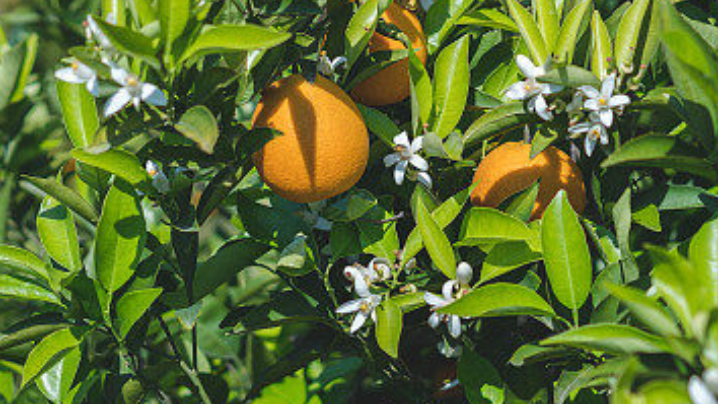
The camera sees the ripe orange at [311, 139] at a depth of sixty-one centimetres.
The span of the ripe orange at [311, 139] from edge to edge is seven centimetres.
